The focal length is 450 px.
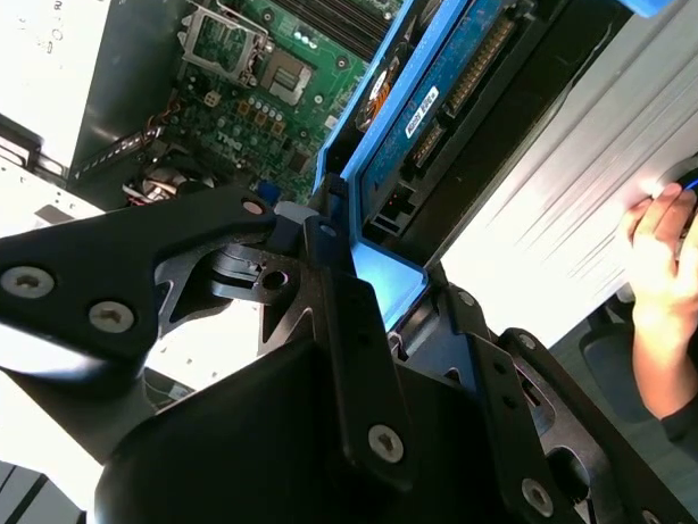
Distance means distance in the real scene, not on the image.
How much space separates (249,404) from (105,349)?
0.87 inches

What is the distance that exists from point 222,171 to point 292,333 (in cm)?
38.5

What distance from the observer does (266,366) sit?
76 millimetres

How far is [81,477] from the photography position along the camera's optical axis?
0.061m

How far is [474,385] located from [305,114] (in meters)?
0.384

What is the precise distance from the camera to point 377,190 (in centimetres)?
14.3

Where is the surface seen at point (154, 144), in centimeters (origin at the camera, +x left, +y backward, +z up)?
(18.9, -43.3, 11.4)

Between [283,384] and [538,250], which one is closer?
[283,384]

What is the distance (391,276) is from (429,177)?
32 millimetres

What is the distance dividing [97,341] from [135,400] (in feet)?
0.036

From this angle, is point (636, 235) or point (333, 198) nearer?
point (333, 198)

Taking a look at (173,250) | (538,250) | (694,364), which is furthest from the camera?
(694,364)

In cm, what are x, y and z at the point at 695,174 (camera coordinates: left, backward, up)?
(-32.3, -41.6, 8.2)

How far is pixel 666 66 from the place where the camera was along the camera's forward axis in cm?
39.2

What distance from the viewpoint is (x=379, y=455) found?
6.3 cm

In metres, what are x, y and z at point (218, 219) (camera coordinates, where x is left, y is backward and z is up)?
(0.029, -0.100, 0.009)

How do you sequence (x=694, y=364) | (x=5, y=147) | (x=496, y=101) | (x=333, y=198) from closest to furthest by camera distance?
(x=496, y=101), (x=333, y=198), (x=5, y=147), (x=694, y=364)

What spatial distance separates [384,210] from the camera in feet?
0.455

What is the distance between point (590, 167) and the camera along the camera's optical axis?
44.5 cm

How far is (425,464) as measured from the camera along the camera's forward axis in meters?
0.073

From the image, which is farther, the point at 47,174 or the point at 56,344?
the point at 47,174

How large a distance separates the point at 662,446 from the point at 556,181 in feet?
6.069

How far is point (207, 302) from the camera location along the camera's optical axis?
0.112 meters
